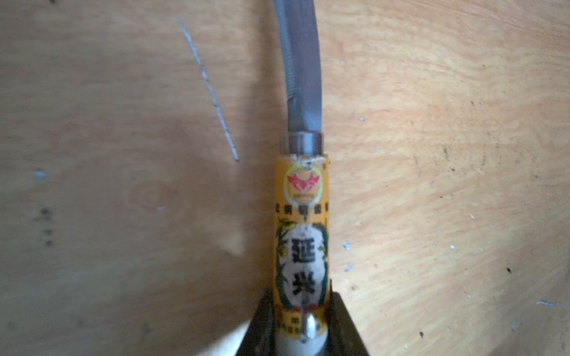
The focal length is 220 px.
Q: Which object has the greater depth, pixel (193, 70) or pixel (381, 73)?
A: pixel (381, 73)
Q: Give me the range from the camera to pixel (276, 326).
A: 82 millimetres
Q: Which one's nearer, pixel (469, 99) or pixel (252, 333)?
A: pixel (252, 333)
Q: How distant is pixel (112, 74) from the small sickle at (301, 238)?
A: 81 millimetres
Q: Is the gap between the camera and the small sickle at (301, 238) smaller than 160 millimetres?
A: yes
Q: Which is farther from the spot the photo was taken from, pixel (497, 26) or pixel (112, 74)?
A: pixel (497, 26)
